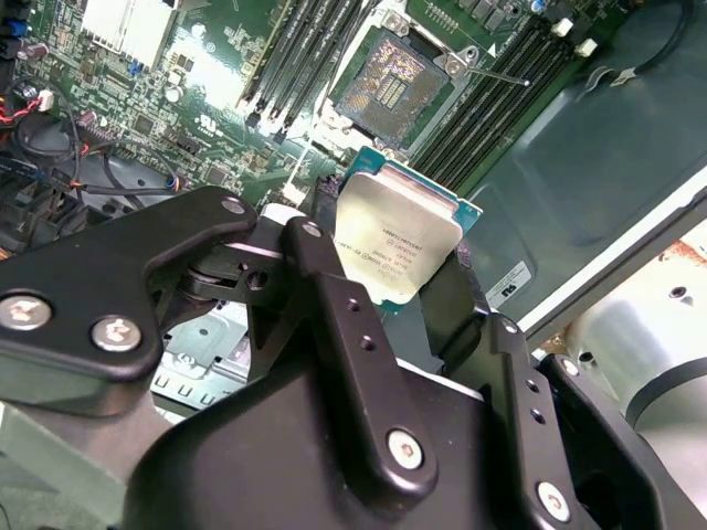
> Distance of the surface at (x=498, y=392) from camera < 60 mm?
no
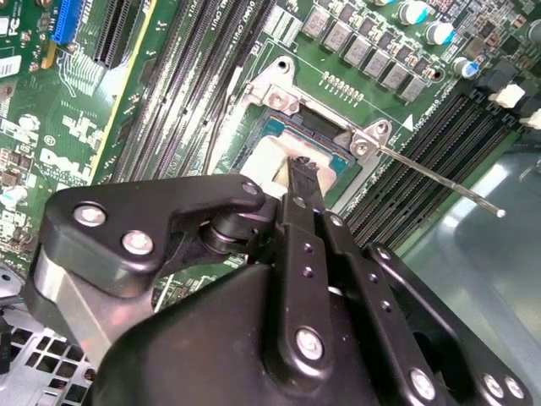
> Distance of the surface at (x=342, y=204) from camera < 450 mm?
yes
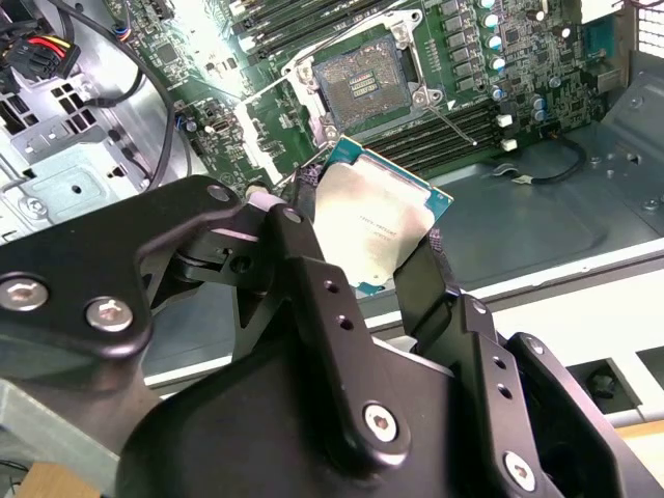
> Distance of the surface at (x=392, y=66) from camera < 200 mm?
no
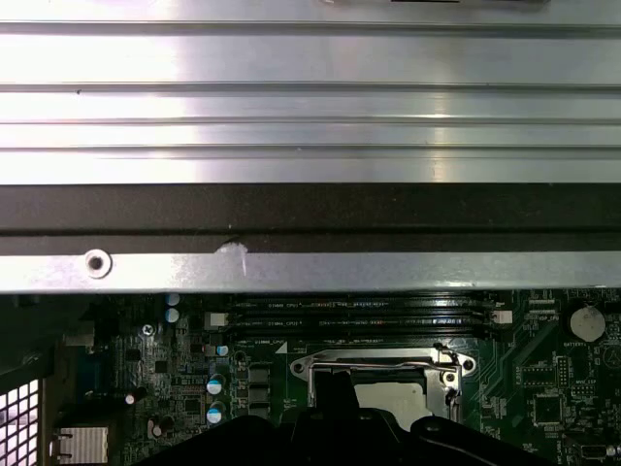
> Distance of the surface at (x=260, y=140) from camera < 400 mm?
yes
